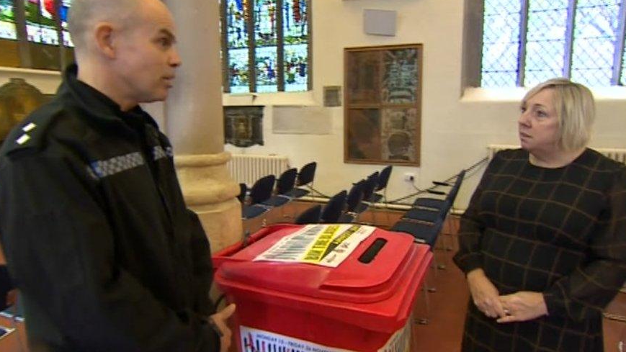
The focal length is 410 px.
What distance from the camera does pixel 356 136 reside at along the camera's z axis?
20.1 feet

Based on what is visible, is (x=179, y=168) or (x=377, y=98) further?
(x=377, y=98)

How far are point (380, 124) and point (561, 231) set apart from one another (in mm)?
4804

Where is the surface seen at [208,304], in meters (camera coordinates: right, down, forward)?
(-0.29, 0.35, 1.14)

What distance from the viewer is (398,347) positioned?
3.99 feet

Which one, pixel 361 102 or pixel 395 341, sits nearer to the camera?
pixel 395 341

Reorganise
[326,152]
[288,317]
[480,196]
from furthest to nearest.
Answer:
1. [326,152]
2. [480,196]
3. [288,317]

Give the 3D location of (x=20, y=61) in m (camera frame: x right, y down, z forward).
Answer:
(-4.40, -1.73, 6.19)

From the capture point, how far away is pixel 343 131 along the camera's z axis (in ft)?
20.4

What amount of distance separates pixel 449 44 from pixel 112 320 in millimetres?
5574

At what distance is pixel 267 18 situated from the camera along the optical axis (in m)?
7.07

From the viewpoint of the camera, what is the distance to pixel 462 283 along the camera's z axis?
11.5ft

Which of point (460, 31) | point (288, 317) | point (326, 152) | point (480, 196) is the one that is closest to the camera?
point (288, 317)

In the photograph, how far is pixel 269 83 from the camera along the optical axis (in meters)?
7.14

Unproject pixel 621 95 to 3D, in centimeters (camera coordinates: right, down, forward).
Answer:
(380, -100, 497)

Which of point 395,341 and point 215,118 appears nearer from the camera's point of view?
point 395,341

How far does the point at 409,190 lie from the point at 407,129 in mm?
889

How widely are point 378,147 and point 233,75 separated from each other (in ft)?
10.2

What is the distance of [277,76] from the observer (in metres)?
7.07

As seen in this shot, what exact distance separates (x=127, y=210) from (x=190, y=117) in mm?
831

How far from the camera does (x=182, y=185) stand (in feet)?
5.37

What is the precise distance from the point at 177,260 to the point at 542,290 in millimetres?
1109

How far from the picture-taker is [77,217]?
2.36 ft
